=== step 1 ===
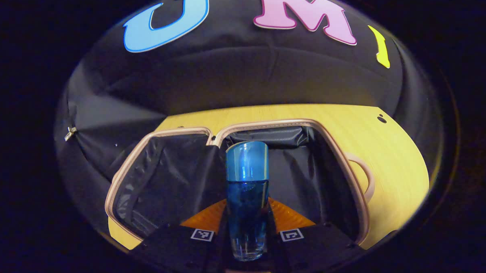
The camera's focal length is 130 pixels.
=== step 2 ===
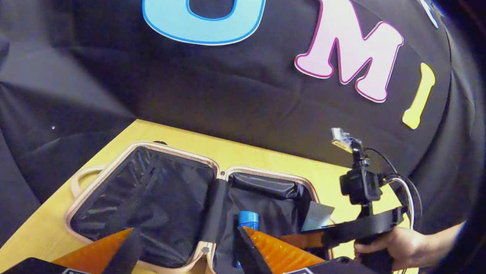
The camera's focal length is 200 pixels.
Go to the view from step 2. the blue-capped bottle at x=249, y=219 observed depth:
35.4 centimeters
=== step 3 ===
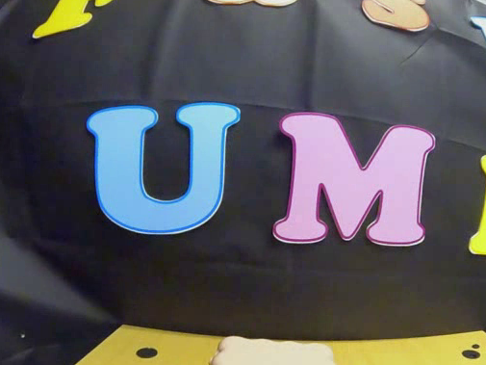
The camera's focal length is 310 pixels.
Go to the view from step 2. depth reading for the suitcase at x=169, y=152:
43.4 centimeters
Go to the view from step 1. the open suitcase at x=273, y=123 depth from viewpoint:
26.2 centimeters
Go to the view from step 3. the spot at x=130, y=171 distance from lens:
61.4 centimeters
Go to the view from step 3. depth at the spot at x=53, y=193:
63.7 centimeters
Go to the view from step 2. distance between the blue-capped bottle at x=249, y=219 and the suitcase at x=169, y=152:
24.4 centimeters
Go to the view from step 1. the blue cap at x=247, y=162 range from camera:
11.4 centimeters
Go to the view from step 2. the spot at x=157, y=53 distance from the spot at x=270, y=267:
51.2 centimeters
